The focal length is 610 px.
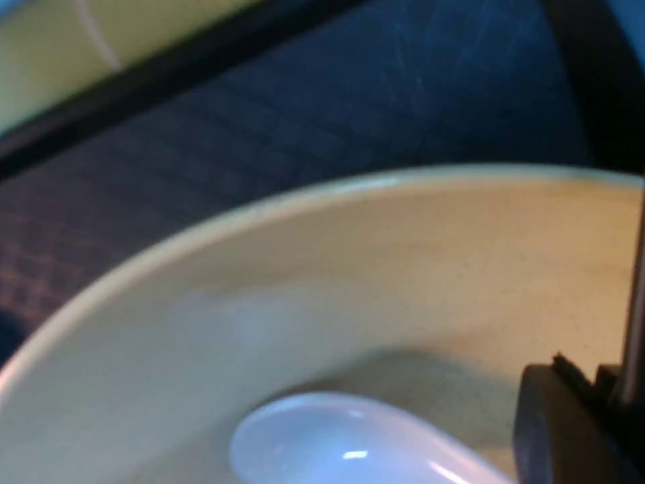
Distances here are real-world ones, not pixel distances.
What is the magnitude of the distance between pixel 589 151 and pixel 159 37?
118 millimetres

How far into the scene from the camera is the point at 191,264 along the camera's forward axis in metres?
0.117

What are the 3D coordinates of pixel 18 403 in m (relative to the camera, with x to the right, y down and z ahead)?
(-0.062, 0.033, 0.127)

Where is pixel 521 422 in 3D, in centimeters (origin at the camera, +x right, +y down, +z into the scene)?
(3.8, 3.5, 11.6)

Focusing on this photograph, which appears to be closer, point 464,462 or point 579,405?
point 579,405

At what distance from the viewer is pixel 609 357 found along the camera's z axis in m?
0.161

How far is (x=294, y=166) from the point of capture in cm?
17.0

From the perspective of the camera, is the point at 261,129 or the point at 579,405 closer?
the point at 579,405

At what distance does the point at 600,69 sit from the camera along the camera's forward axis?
0.493ft

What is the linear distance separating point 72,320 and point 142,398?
0.040 metres

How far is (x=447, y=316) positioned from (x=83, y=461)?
9.8cm

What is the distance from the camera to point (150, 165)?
173 mm

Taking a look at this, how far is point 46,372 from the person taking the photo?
0.412 feet

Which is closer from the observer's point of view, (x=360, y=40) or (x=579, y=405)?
(x=579, y=405)

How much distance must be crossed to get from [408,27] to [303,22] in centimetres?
2.7

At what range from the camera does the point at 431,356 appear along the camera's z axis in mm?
175

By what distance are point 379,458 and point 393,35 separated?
12.1cm

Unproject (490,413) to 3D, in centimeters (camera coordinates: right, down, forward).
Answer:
(5.0, 5.2, 18.2)

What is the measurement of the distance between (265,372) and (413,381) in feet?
0.147

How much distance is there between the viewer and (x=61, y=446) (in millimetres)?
144

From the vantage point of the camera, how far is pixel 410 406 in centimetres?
18.3
